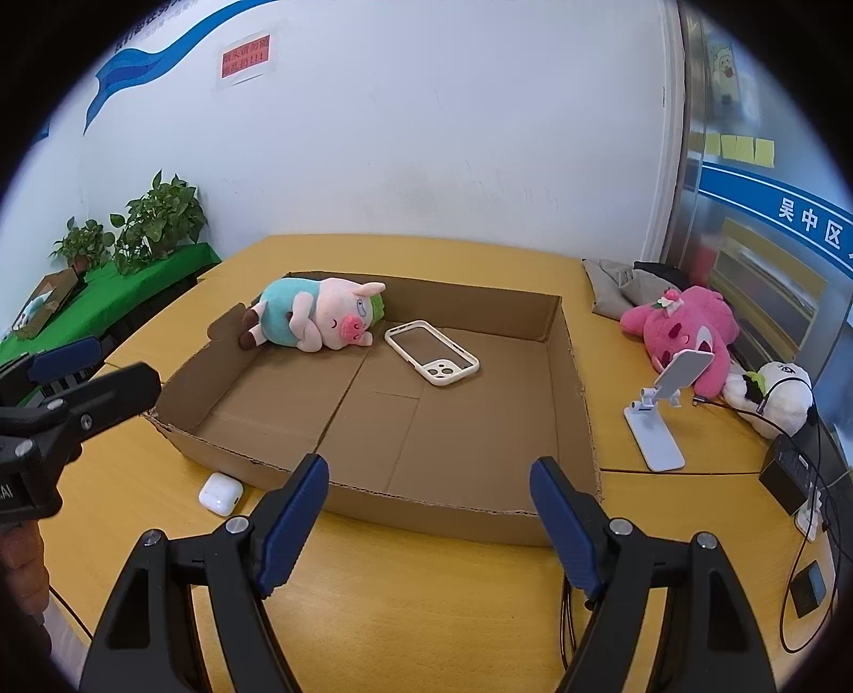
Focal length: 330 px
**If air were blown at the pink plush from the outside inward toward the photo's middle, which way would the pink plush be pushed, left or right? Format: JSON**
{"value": "left"}

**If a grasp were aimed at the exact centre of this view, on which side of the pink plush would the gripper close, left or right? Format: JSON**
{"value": "left"}

